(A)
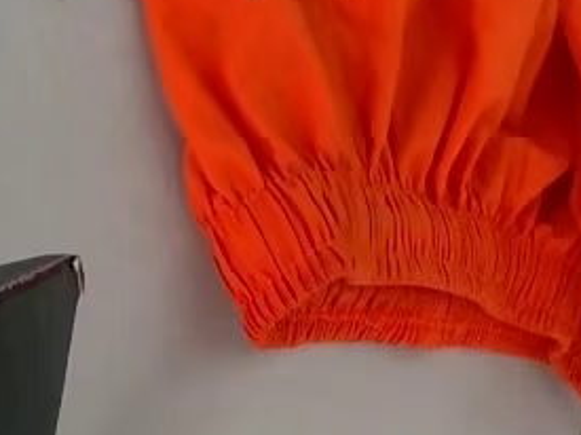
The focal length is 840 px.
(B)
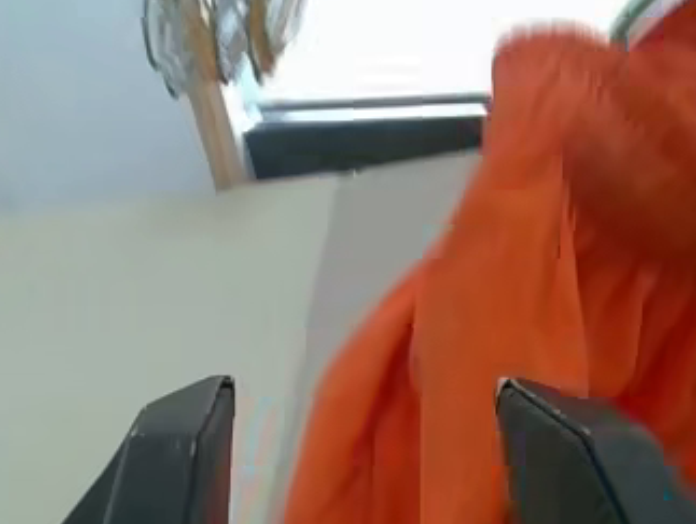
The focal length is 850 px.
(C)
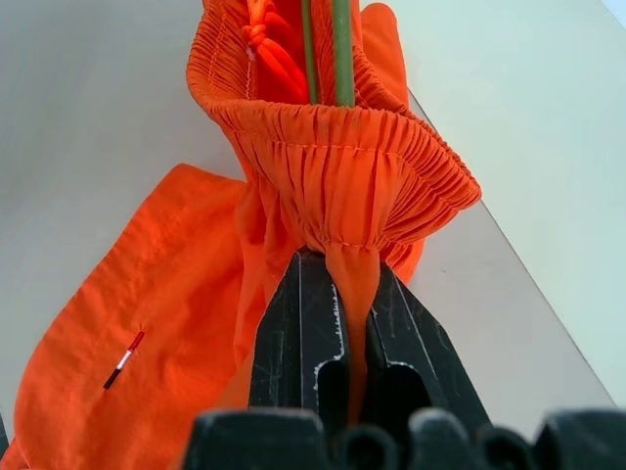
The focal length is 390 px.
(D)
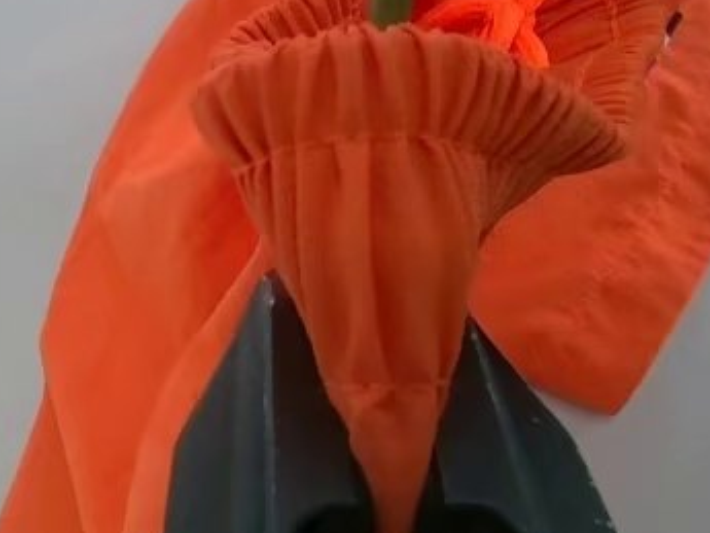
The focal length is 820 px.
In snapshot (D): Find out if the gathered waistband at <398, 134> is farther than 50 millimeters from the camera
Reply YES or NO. YES
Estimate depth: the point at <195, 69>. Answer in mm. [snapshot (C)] roughly 131 millimeters
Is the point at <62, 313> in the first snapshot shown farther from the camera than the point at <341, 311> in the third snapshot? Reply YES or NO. YES
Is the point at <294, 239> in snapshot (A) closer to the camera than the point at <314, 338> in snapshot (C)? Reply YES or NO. NO
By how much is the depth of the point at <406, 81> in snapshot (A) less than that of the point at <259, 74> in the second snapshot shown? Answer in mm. 483 millimeters
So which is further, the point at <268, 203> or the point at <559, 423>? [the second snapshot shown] the point at <268, 203>
